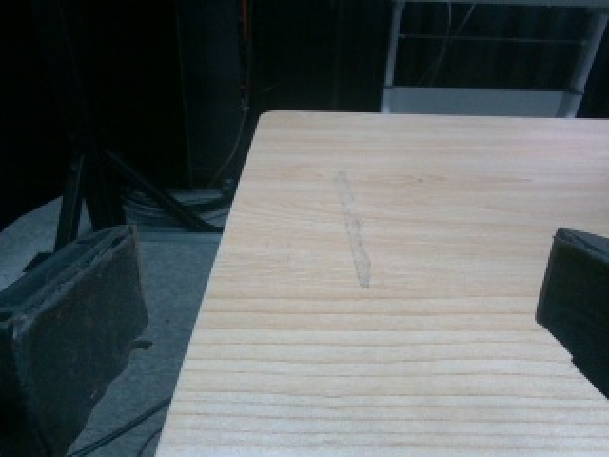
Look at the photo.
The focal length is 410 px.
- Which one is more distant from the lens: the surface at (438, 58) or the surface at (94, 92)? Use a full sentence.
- Of the surface at (438, 58) and the surface at (94, 92), the one with the larger depth is the surface at (438, 58).
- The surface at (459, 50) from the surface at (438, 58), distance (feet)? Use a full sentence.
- In the real scene, the surface at (459, 50) and the surface at (438, 58) are separated by 0.2 ft, point to point.
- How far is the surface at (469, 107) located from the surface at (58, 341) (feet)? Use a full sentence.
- The Euclidean distance from the surface at (469, 107) to the surface at (58, 341) measures 4.6 ft.
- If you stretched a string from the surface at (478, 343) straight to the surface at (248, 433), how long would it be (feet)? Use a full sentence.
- From the surface at (478, 343) to the surface at (248, 433) it is 0.3 ft.
